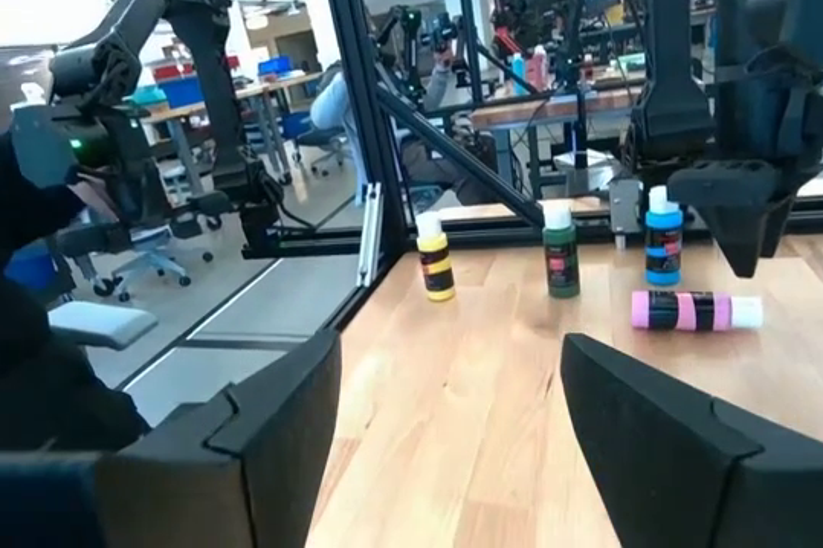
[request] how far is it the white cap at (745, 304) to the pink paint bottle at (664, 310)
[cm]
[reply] 6.5 cm.
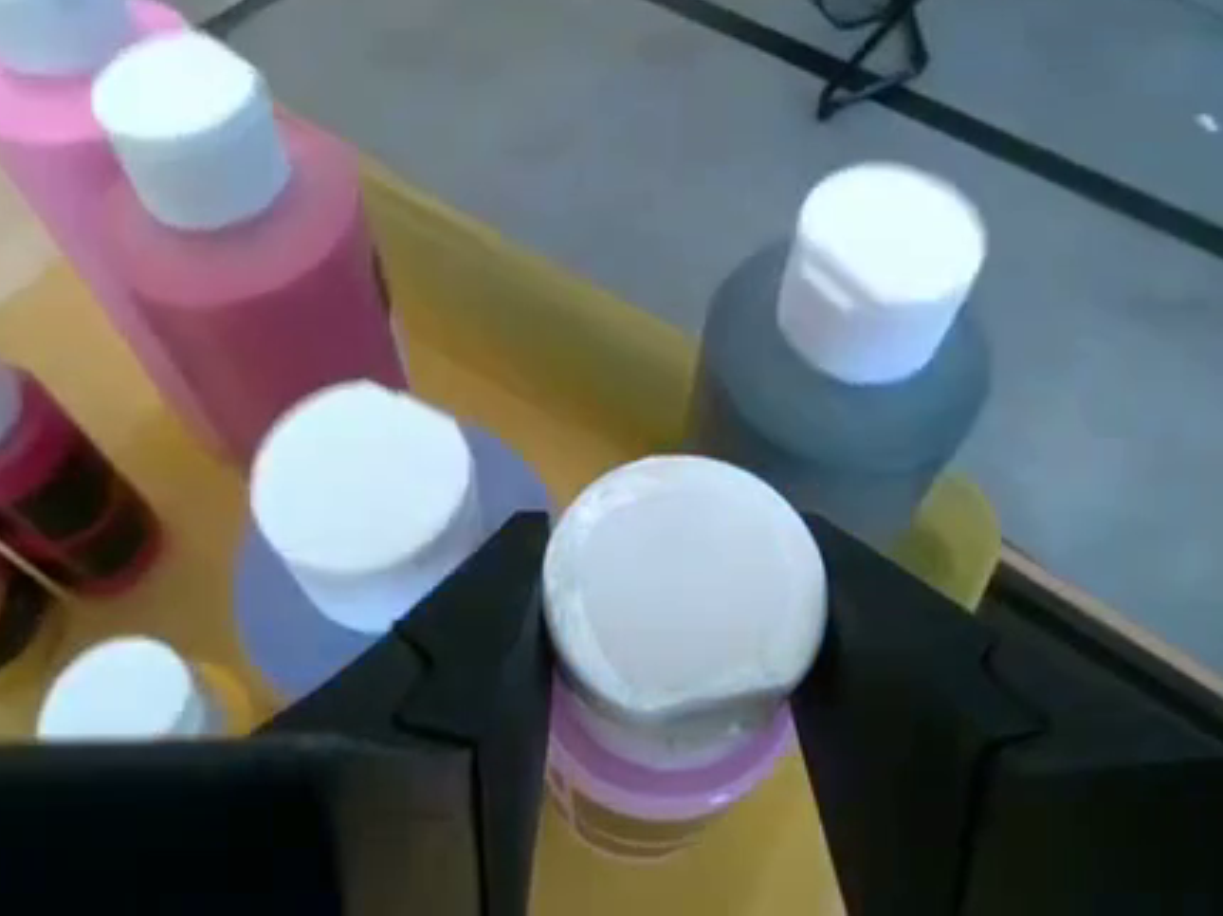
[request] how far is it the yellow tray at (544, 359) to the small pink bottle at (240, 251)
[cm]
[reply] 13.7 cm.
